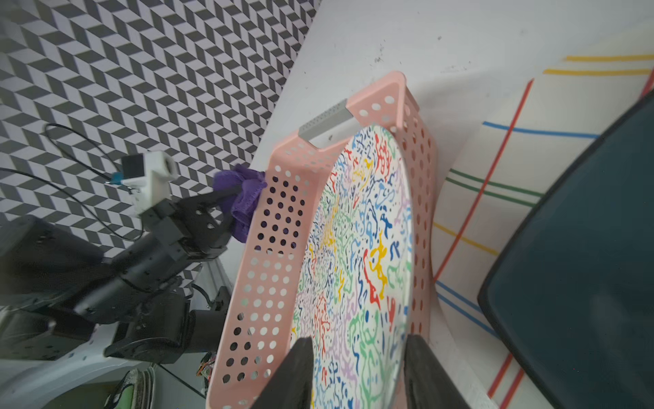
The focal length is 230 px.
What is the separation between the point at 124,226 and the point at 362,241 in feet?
2.054

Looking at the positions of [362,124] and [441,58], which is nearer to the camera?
[362,124]

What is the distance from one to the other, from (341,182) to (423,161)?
78 millimetres

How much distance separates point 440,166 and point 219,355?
29.0 centimetres

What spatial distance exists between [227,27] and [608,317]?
2.365ft

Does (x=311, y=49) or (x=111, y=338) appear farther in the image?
(x=311, y=49)

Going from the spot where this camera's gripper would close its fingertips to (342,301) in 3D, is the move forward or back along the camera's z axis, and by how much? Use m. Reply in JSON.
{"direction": "forward", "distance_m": 0.080}

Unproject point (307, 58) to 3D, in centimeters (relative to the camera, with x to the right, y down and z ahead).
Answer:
(-7.6, -34.1, 54.4)

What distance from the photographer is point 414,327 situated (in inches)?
6.57

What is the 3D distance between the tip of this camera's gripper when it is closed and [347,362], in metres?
0.068

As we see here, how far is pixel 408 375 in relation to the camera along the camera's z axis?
0.256 ft

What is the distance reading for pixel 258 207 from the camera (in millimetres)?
283

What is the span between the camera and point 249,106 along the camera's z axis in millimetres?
599

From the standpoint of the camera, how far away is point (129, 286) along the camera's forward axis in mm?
260

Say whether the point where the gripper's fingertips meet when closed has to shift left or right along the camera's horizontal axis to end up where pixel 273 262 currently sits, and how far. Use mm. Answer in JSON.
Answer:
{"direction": "left", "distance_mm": 85}

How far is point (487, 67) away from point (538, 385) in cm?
23.8

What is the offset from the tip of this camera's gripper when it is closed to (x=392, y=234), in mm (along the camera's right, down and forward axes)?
(29, -39, 34)

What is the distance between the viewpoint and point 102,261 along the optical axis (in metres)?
0.260

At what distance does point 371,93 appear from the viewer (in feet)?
0.633

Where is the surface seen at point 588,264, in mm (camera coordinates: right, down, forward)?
(137, 27, 125)

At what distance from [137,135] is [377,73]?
51.4 cm

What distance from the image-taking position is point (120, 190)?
50.1 cm

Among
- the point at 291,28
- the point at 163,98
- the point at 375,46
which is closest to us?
the point at 375,46

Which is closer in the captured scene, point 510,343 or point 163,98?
point 510,343

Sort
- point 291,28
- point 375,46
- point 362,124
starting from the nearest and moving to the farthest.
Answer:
point 362,124, point 375,46, point 291,28

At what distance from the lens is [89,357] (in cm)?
29.0

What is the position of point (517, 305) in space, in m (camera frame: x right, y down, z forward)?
(0.108, 0.053, 0.139)
